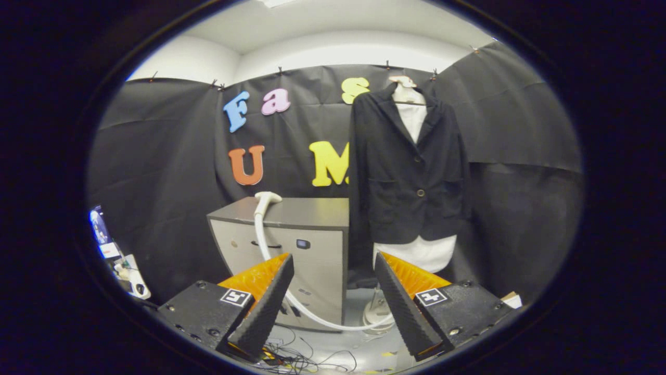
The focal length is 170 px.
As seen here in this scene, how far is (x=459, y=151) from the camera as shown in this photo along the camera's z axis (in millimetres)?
472

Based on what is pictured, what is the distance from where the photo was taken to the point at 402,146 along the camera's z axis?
0.49m

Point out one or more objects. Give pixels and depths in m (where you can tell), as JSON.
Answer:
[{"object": "black blazer", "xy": [411, 172], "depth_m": 0.496}, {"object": "small screen", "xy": [112, 250]}, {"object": "white shirt", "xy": [416, 252], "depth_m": 0.506}, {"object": "grey cabinet", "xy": [296, 213], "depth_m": 0.549}]

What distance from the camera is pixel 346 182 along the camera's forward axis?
100.2 cm

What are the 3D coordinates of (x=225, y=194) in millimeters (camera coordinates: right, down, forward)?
(-822, 31, 1029)

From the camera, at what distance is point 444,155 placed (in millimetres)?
473

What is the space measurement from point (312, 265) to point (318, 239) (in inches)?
4.80

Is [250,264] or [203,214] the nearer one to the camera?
[250,264]

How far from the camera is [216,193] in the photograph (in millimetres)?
1002

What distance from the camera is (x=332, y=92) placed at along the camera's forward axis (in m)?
0.91

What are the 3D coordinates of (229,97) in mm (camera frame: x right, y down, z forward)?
(-832, -823, 878)

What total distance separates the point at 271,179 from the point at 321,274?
765 mm

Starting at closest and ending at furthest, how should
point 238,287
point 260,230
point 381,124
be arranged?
point 238,287
point 260,230
point 381,124

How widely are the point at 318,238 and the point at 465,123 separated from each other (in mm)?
970

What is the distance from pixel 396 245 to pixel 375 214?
0.475ft

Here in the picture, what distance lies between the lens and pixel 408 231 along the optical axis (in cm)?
50.5

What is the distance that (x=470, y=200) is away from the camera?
0.49 m

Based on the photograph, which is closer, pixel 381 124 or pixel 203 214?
pixel 381 124
